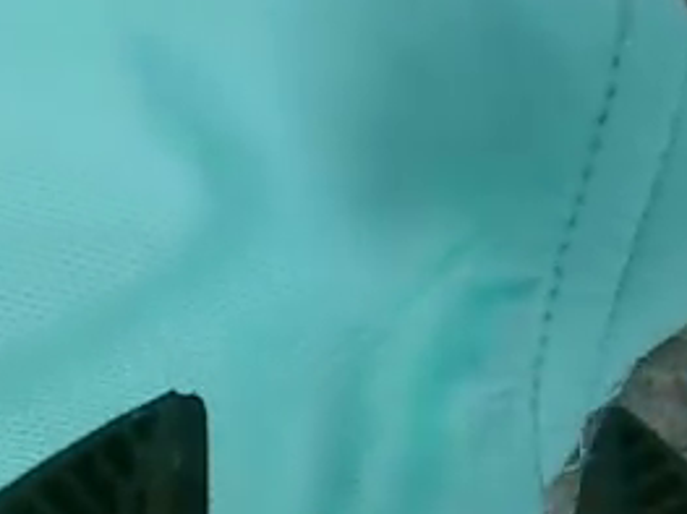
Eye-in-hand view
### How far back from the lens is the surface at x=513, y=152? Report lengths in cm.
roughly 15.4 cm

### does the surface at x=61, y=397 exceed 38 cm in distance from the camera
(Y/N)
N

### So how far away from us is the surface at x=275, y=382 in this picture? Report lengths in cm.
roughly 16.5 cm

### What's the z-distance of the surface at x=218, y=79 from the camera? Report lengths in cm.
roughly 14.6 cm

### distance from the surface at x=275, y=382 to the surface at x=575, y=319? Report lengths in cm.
roughly 4.2 cm

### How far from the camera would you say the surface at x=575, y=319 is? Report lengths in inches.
roughly 6.3 in

